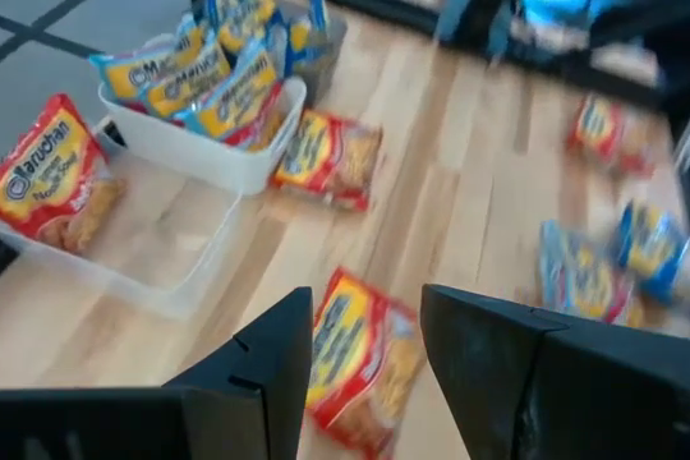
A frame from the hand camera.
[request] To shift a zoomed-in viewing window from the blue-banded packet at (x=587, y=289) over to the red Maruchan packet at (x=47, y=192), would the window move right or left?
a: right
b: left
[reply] b: left
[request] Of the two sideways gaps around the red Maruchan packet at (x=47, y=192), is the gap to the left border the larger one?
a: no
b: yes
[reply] a: no
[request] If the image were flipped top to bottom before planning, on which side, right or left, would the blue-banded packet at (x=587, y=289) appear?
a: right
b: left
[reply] a: right
